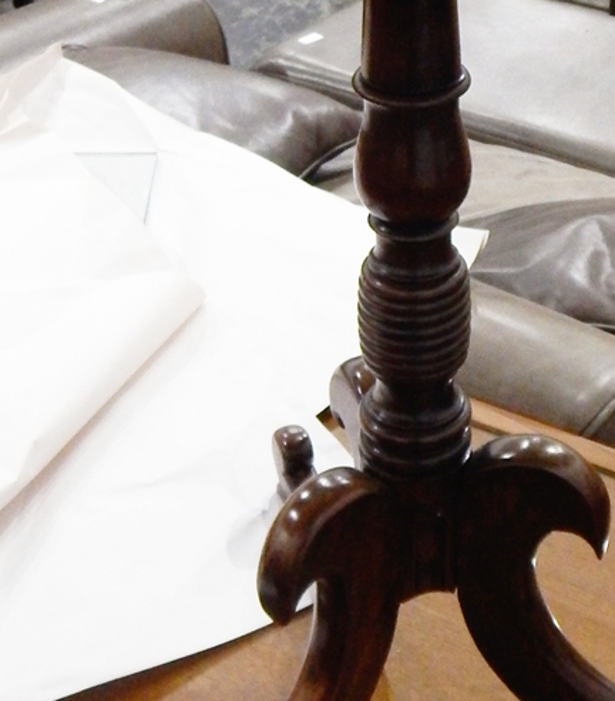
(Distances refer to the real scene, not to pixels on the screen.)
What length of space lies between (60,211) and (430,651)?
40 centimetres

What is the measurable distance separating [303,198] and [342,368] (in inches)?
12.2

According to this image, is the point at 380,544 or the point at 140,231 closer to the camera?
the point at 380,544

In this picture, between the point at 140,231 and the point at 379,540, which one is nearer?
the point at 379,540

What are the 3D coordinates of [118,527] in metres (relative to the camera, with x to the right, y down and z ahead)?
(-0.11, 0.11, 1.01)

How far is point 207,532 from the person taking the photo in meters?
1.02

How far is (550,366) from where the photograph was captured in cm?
115

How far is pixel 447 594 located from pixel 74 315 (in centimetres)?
30

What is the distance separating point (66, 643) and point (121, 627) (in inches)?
1.4

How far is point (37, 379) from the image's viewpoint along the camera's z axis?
102 cm

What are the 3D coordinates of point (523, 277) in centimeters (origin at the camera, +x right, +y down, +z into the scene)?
(18, -6, 134)

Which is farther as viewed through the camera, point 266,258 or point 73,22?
point 73,22

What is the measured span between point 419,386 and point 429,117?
151mm

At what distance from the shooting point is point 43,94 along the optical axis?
1.31 metres

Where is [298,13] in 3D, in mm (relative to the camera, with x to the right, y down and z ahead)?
(-20, -715, 3420)

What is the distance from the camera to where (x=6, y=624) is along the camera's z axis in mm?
951

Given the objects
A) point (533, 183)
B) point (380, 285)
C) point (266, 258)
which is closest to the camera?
point (380, 285)

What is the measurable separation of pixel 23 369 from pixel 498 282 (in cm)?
47

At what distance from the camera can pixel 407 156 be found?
0.80 meters

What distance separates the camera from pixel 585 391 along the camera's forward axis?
1126 mm

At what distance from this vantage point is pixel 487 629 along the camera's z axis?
2.96ft

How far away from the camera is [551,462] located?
0.86 metres

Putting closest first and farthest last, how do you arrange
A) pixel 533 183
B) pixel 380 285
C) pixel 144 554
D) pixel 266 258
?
pixel 380 285, pixel 144 554, pixel 266 258, pixel 533 183
